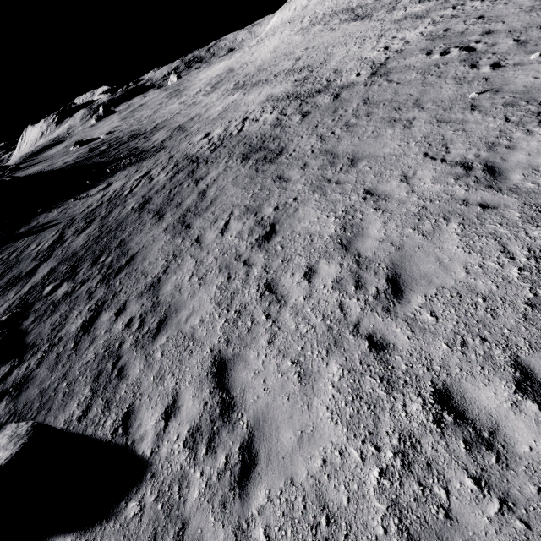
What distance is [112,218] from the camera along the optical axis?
1379 cm

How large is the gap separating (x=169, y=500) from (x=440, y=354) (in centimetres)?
486

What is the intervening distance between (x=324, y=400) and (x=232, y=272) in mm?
4262

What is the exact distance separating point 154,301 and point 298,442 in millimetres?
5716

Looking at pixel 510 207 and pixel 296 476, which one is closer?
pixel 296 476

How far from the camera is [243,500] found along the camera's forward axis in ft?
12.9

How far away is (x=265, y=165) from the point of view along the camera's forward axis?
1210 centimetres

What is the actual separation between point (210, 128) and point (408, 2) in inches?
841

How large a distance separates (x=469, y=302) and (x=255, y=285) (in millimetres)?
4445

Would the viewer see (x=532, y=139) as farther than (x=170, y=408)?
Yes

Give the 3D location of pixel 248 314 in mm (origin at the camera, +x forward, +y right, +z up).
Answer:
(6348, -526, -1041)

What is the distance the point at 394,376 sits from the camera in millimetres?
4297

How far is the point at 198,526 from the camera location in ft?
12.9

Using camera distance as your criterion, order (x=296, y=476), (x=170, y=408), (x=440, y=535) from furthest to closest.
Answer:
(x=170, y=408) > (x=296, y=476) > (x=440, y=535)

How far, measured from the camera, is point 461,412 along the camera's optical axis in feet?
12.1

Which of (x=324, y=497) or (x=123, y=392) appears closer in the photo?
(x=324, y=497)

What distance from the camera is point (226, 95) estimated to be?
30828 mm

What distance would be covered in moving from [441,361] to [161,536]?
4938mm

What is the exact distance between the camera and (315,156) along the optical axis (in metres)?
10.8

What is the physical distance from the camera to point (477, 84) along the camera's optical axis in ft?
32.6

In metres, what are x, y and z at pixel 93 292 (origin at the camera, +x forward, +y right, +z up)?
(9.41, -6.16, -0.75)

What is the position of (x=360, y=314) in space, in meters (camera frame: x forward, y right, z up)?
(5.29, 1.76, -0.85)

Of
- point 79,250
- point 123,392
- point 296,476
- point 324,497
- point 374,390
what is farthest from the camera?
point 79,250
